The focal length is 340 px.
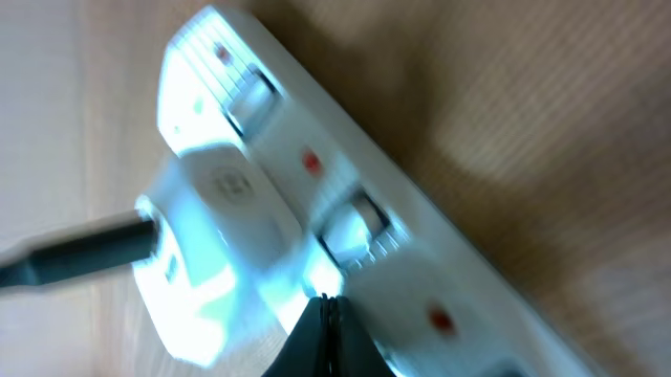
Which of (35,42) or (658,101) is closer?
(658,101)

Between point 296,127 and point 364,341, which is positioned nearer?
point 364,341

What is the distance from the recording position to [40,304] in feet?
1.73

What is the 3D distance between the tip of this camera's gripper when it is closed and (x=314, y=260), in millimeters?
15

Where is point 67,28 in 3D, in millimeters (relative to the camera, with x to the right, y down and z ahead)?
(-227, -137, 289)

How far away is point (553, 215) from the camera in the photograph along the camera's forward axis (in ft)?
0.26

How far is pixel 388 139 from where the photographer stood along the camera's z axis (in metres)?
0.10

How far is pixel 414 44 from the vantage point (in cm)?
9.2

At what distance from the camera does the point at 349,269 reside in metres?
0.09

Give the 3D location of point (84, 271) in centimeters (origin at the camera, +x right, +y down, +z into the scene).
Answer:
(-5.7, 1.9, 7.8)

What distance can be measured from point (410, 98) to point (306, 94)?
3.2 centimetres

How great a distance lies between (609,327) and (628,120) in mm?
45

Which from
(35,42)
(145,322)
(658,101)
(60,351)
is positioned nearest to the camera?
(658,101)

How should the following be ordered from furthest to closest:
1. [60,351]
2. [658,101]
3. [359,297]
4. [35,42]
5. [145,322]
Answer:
[60,351]
[145,322]
[35,42]
[359,297]
[658,101]

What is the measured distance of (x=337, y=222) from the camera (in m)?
0.09

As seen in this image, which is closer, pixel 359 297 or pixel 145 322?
pixel 359 297

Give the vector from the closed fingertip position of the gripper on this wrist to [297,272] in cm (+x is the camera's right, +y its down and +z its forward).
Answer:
(-1.0, -1.0, 0.6)

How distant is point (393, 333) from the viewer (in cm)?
8.7

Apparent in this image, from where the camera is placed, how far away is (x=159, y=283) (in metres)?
0.10

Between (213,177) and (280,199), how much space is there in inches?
0.73

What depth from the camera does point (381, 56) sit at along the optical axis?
99mm

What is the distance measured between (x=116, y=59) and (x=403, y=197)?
25.2cm

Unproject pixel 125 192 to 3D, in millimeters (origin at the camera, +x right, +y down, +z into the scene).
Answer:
(-184, 4, 300)

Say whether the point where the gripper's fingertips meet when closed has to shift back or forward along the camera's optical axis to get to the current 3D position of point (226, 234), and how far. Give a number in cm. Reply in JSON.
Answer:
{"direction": "back", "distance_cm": 1.8}

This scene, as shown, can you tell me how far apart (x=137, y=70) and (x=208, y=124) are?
0.14 meters

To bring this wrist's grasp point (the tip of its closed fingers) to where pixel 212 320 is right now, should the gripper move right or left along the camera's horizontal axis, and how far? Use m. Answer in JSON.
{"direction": "left", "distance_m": 0.031}

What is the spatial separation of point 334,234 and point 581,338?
6.4 cm
